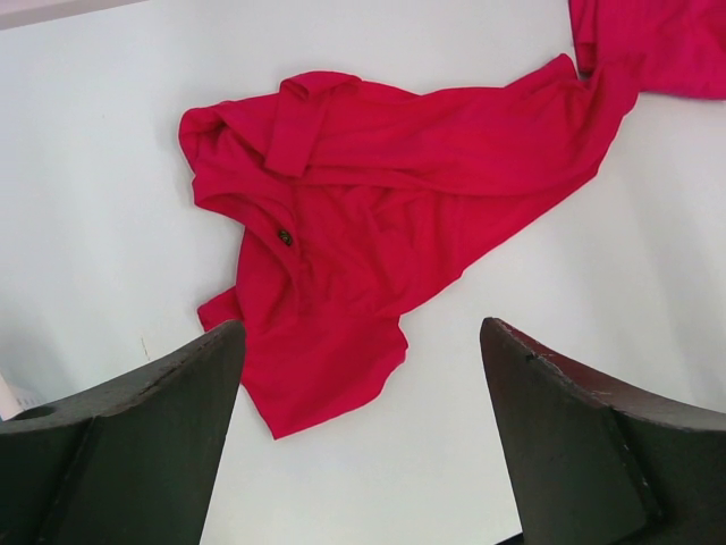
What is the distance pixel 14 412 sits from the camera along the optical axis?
0.34 m

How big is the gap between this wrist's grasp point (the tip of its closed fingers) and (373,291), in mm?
329

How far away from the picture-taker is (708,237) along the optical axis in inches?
21.33

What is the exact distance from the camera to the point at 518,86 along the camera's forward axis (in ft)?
1.76

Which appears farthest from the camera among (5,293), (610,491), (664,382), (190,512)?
(664,382)

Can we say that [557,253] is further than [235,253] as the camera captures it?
Yes

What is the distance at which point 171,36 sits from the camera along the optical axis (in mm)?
502

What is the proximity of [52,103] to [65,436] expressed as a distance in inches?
21.73

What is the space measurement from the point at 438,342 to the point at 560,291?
158 millimetres

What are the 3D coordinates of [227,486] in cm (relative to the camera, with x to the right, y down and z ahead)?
(-13.9, 21.0, 44.0)

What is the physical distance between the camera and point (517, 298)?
0.50 m

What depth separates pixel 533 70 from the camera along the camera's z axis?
0.55 m

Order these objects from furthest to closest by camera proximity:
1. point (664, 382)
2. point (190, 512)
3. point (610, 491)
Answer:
point (664, 382)
point (190, 512)
point (610, 491)

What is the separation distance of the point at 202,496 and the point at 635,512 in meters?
0.10

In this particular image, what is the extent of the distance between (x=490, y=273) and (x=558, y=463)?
1.402ft

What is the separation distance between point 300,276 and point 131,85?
28.7cm

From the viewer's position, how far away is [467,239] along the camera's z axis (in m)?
0.50

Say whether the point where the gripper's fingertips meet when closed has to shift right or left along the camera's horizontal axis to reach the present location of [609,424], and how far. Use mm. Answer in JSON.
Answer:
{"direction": "right", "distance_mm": 41}

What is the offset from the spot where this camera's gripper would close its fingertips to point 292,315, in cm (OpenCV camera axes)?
(-7.4, 2.2, 30.2)

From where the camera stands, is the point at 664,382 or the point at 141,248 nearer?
the point at 141,248

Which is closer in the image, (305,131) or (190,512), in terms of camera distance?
(190,512)

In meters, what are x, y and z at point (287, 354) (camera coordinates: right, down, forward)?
(-0.081, 0.081, 0.454)

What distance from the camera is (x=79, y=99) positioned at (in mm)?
480

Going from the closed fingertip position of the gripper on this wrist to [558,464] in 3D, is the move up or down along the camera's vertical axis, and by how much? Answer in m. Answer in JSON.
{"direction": "down", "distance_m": 0.021}

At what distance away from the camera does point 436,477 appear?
463mm

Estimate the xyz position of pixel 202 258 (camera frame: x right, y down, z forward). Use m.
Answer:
(-0.174, -0.019, 0.469)

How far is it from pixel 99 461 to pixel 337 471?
0.42m
